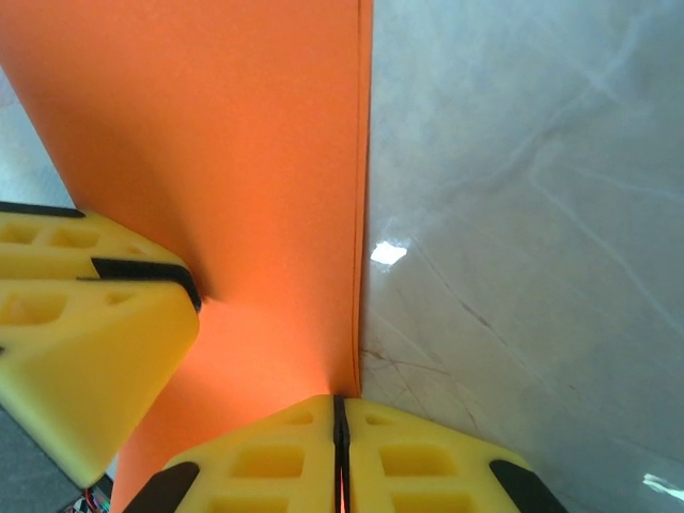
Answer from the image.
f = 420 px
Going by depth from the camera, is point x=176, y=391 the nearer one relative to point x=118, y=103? no
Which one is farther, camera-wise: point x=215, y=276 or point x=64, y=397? point x=215, y=276
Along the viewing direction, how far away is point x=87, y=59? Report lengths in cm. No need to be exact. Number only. 9
